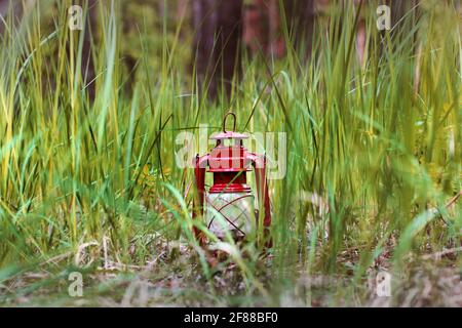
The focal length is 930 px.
how long is the thing, the red kerosene lantern seen at (x=231, y=188)
[m] Roughly is fine. Use a full sentence.
In real life, the red kerosene lantern seen at (x=231, y=188) is about 0.2 m long.
Looking at this photo, what's the depth of the lantern top cap seen at (x=229, y=133) (m)? Roughly is fine. Use a full sentence.
In camera coordinates, the lantern top cap seen at (x=229, y=133) has a depth of 1.7 m.
